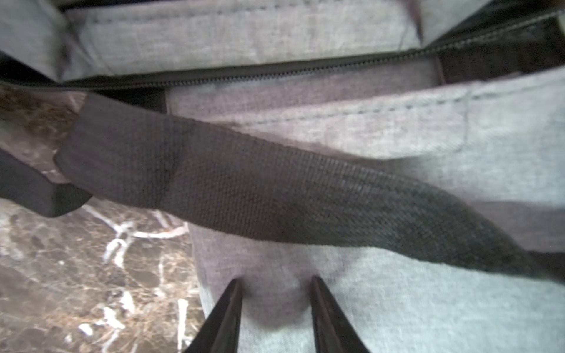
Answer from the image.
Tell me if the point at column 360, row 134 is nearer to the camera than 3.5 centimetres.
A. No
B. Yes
A
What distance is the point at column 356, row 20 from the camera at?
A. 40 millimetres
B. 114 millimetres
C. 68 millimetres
C
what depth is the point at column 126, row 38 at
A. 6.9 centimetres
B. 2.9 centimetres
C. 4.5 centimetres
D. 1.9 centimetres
A
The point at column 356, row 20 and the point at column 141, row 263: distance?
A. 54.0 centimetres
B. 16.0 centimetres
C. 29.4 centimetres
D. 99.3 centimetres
B
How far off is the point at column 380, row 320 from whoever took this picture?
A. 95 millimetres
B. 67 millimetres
A
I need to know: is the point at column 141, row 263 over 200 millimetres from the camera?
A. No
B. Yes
A
